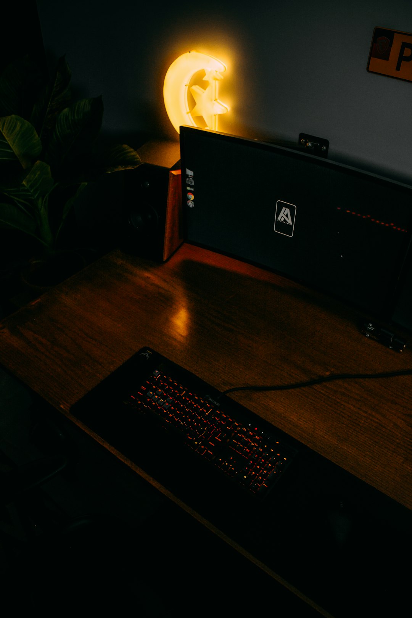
(1) From this vantage point, how far off is the glowing crescent moon lamp at [199, 93]?
Solution: 1.46 m
(2) What is the depth value of the black computer keyboard at [188, 422]?
Solution: 1.19 m
(3) Between the glowing crescent moon lamp at [199, 93] and the black computer keyboard at [188, 422], what's the distance?
Solution: 0.81 m
(4) Does point [247, 348] lie beyond 3 m of the camera? (yes/no)
Solution: No
(5) depth of point [206, 407]
Solution: 1.20 m
(6) i need the depth for point [274, 291]
Solution: 1.45 m
(7) How far from the camera would you say point [235, 367] is?
Solution: 1.28 m
